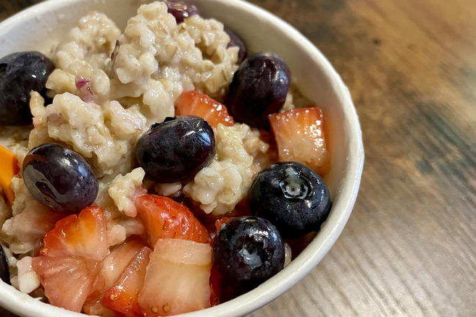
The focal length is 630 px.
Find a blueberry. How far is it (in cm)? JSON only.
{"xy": [290, 198], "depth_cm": 12.8}
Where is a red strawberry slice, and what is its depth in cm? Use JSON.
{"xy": [169, 220], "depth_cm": 12.5}
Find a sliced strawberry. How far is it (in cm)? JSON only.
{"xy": [111, 274], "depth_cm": 12.5}
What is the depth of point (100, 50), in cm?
15.3
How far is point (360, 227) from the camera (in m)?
0.167
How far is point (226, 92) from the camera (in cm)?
15.4
